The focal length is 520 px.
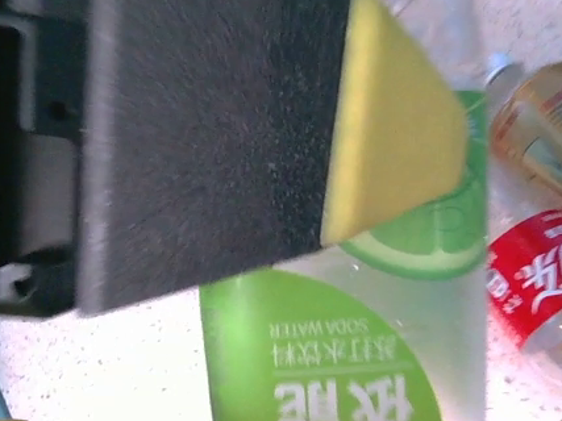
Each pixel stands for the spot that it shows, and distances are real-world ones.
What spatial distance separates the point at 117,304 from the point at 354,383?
0.160 ft

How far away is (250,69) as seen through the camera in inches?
2.65

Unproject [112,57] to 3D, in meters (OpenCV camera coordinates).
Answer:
(-0.021, -0.019, 0.064)

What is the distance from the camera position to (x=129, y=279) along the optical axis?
68mm

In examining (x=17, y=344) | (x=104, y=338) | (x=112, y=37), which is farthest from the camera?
(x=17, y=344)

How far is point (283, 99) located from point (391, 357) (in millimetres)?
53

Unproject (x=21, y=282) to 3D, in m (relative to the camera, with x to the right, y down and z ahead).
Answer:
(-0.038, 0.010, 0.074)

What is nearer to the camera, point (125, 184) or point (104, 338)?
point (125, 184)

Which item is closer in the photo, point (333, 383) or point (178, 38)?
point (178, 38)

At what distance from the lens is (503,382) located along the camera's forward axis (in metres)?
0.271

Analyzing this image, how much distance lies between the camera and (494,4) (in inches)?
15.85

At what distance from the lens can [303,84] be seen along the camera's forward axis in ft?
0.226

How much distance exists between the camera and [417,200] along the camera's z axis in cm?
8.5

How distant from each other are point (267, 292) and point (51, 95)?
48 millimetres

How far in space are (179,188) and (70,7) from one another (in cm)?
2.8

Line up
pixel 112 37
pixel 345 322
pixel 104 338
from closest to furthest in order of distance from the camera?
1. pixel 112 37
2. pixel 345 322
3. pixel 104 338

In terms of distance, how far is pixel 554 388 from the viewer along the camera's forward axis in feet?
0.851

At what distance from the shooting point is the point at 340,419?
95mm

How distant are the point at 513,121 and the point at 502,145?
15mm

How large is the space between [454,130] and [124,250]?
58 millimetres

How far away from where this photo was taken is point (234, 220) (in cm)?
6.9

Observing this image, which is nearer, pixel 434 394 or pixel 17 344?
pixel 434 394

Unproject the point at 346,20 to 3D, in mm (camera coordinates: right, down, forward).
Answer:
(9, -25, 69)
